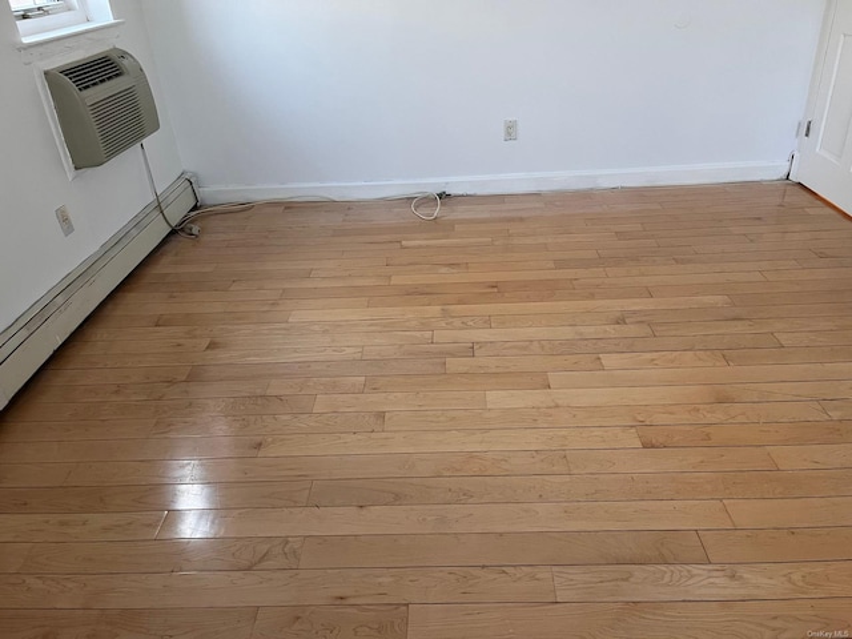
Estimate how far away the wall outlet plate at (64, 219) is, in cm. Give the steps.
Edges: (59, 207), (70, 234)
Actual size ≈ 11.8 cm
Size in the image = √((70 − 59)² + (234 − 207)²) = 29 px
Focal length ≈ 650 px
Depth = focal length × actual size ÷ size in the image = 650 × 11.8 ÷ 29 = 264.5 cm
